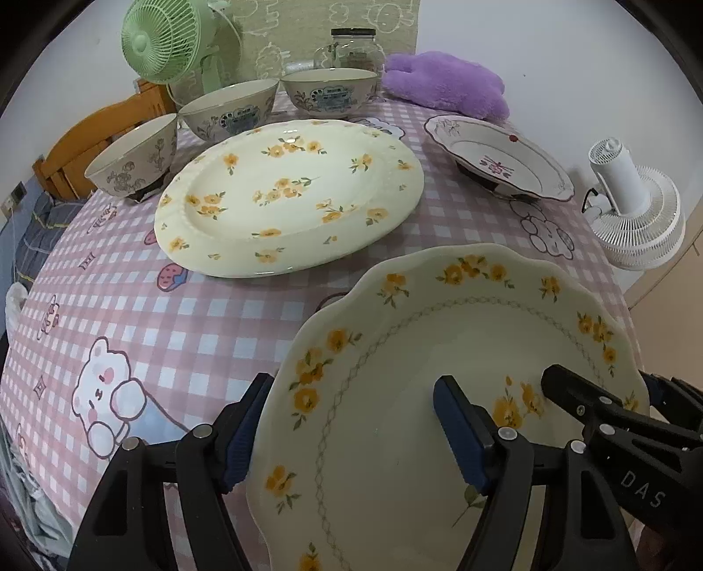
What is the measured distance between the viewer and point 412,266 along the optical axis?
0.117m

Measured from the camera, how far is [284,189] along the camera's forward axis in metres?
0.207

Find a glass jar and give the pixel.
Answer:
[353, 48]

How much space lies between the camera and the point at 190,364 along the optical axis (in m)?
0.131

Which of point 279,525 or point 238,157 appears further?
point 238,157

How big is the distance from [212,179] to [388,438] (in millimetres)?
233

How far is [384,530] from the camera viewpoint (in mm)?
85

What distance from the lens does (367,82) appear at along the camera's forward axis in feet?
0.774

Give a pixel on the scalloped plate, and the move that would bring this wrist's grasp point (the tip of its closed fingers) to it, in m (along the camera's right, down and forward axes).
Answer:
(418, 351), offset (0.030, -0.014, -0.007)

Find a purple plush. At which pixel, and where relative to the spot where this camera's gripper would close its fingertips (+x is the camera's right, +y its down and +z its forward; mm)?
(447, 83), offset (153, -399, 178)

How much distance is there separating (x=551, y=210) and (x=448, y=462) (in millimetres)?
265

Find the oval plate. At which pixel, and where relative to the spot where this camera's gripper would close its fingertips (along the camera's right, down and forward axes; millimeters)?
(289,197), offset (-52, -123, 71)

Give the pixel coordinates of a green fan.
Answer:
(167,39)

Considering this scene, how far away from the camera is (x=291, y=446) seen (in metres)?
0.083

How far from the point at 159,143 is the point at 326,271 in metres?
0.222

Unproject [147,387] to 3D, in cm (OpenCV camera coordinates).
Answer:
(-12.3, 4.8, 12.1)

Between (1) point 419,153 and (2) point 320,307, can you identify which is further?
(1) point 419,153

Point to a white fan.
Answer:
[636, 206]

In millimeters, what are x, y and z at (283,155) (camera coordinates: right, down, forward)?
(-68, -144, 223)

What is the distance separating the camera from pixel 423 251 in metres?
0.122

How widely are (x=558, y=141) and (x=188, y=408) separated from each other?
77.2cm

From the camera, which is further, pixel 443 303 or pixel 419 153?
pixel 419 153

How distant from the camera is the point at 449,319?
0.418 feet
